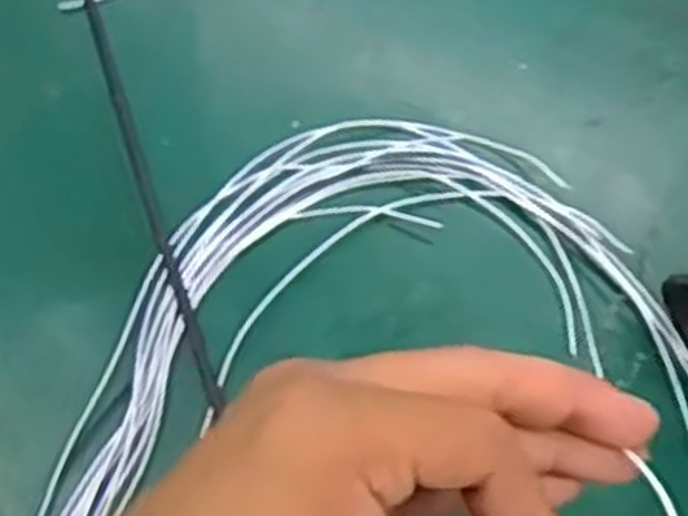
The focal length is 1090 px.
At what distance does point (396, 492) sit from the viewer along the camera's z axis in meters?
0.254

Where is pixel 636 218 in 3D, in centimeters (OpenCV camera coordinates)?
(10.6, -1.5, 41.6)

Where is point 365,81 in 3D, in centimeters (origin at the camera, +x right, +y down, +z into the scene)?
(0.8, -7.0, 43.5)

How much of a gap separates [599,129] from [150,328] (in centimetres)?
19.1

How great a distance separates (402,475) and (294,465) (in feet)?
0.082

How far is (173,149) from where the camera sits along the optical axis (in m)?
0.413

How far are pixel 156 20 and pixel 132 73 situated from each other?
0.082 ft

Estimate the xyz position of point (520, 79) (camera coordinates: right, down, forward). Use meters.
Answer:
(0.068, -0.070, 0.437)

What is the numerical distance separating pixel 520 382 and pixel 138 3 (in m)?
0.232

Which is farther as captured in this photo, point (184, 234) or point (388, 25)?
point (388, 25)

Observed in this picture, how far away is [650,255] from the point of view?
1.349ft

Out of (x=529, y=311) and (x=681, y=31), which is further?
(x=681, y=31)

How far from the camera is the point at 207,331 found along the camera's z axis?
0.374 metres

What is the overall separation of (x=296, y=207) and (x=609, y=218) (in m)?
0.114

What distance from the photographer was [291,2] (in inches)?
17.32

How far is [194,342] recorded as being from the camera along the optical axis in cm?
37.2

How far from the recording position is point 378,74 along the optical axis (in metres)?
0.436

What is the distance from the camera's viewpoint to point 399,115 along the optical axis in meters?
0.433

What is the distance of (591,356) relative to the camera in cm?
39.1

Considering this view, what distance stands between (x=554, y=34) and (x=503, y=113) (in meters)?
0.042
